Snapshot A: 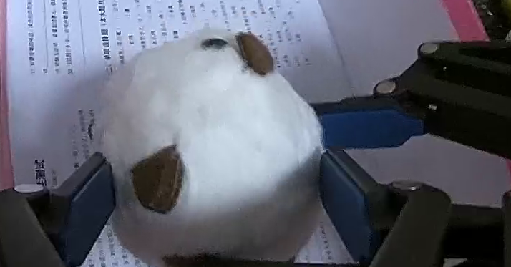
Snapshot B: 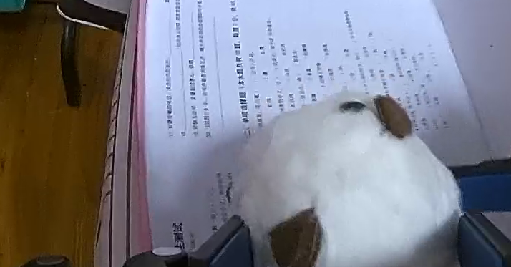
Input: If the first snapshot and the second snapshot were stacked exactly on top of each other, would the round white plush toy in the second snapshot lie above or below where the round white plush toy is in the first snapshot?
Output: Below
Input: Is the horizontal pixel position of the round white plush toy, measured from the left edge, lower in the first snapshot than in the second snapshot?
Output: Yes
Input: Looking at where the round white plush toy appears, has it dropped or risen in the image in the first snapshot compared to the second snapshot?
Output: Risen
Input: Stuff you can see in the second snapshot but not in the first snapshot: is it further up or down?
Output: Up
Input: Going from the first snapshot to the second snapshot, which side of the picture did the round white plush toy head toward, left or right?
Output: Right
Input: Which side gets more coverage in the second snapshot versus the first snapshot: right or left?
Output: Left
